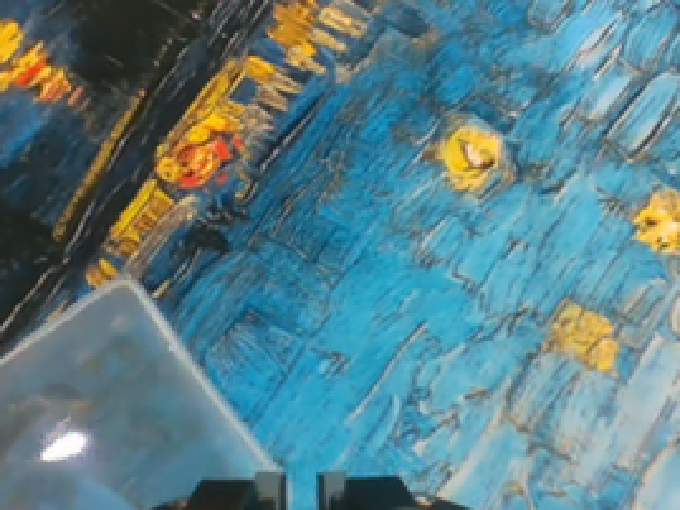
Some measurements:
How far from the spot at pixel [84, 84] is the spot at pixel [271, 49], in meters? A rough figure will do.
0.07
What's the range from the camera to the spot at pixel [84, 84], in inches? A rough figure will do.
16
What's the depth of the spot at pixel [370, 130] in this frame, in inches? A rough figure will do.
16
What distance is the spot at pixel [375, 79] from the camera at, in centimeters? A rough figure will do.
41
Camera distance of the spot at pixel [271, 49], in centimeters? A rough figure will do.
41
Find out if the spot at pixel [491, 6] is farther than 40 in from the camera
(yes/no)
no
